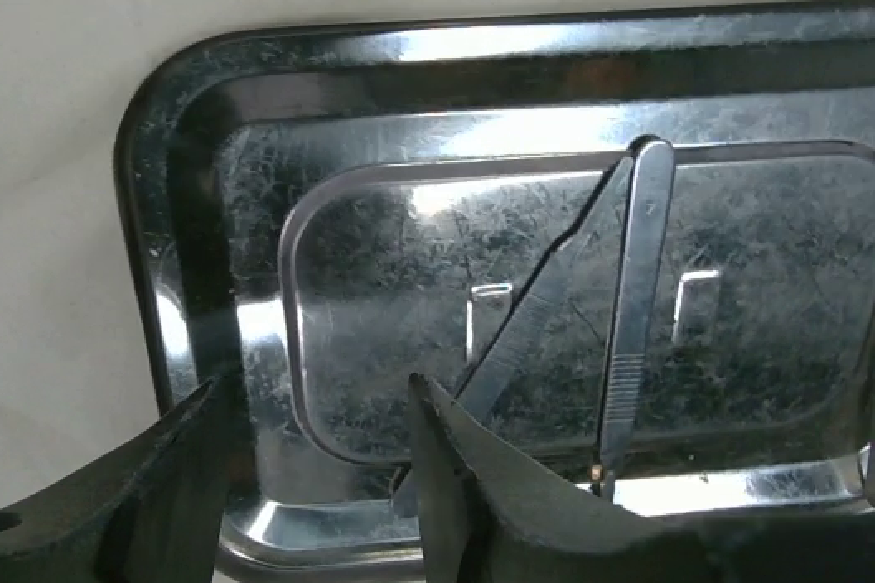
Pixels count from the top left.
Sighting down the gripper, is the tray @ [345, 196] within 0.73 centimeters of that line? No.
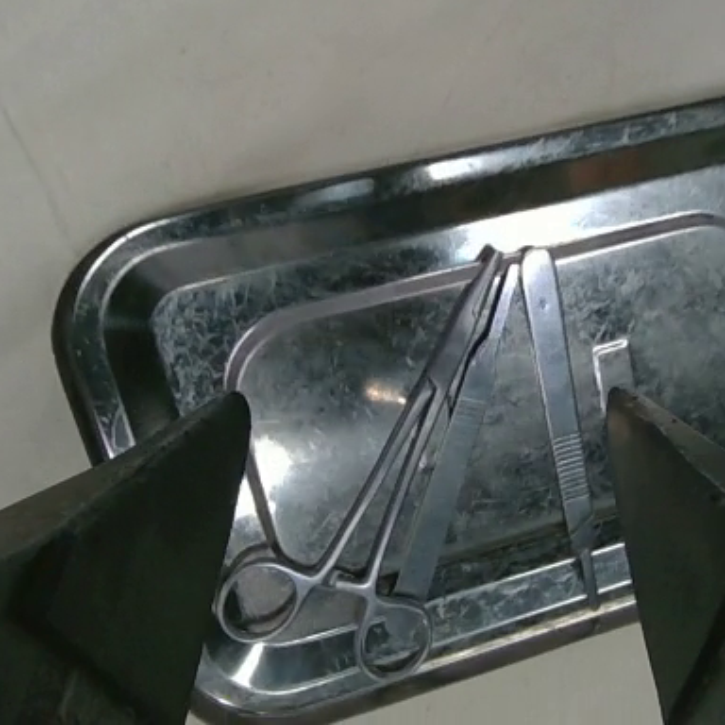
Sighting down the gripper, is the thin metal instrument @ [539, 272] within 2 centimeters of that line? No.
